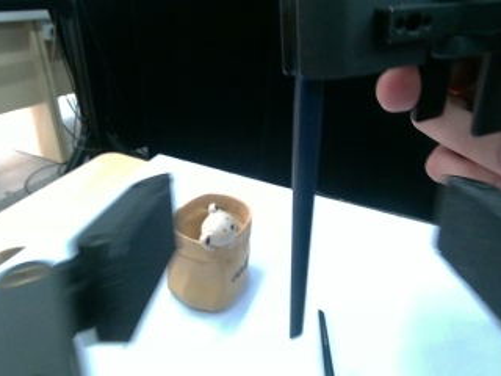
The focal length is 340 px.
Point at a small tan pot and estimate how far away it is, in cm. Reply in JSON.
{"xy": [210, 251], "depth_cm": 27.4}
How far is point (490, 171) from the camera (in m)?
0.144
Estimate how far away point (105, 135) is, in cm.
142.6
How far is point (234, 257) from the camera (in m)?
0.291
